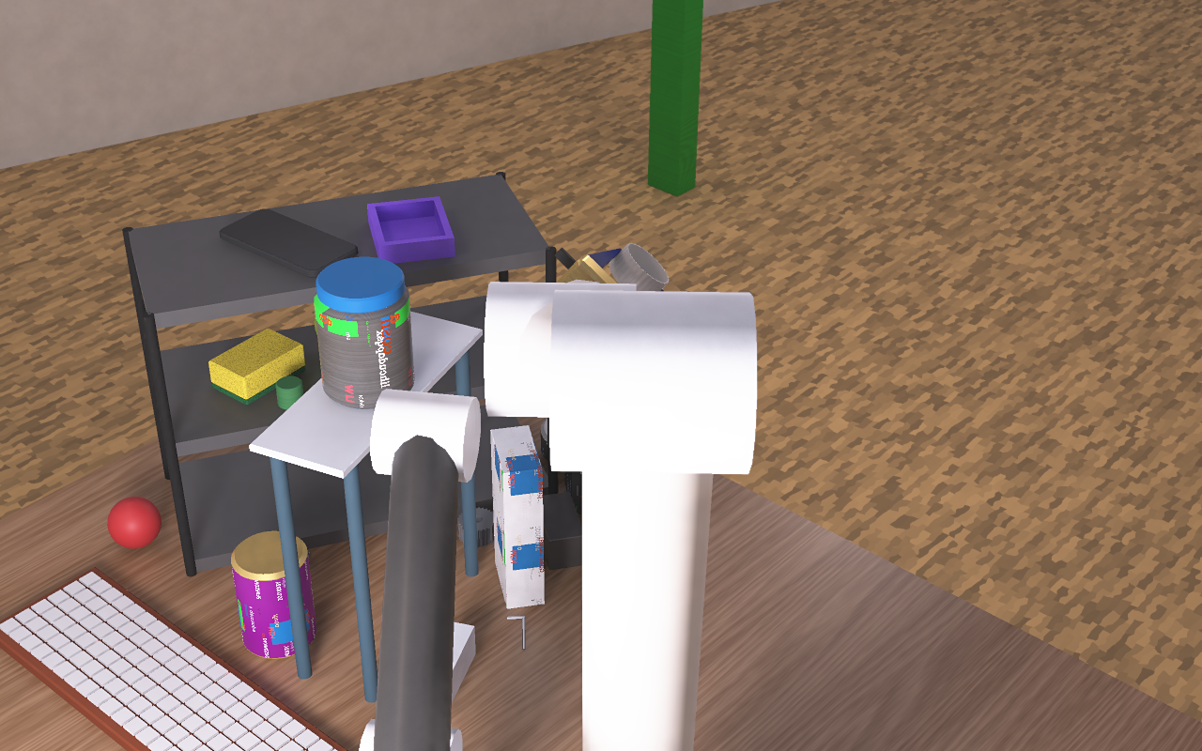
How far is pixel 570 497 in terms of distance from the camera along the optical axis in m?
1.796

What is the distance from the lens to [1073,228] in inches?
152.91

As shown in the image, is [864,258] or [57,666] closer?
[57,666]

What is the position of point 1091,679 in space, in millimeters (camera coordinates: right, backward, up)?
(485, -1626, -300)

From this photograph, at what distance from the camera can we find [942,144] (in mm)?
4261

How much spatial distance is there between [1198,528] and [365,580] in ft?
6.338

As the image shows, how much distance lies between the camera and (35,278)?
11.982ft

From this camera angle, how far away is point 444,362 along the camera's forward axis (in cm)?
155.6

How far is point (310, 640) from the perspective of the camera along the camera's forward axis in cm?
165.1

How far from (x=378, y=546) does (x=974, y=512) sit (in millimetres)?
1506

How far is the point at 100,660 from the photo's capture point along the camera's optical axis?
63.53 inches

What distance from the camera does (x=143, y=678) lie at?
159.3cm

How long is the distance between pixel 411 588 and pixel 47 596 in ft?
2.323

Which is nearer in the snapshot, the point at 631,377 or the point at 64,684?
the point at 631,377

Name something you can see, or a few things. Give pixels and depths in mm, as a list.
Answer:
- keyboard (146,675): 1600 mm
- tray (410,230): 1708 mm

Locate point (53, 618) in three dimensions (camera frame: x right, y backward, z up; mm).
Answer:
(-553, -1663, -245)

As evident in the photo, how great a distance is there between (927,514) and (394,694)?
2.018 m

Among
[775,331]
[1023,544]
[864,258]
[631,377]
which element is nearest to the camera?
[631,377]
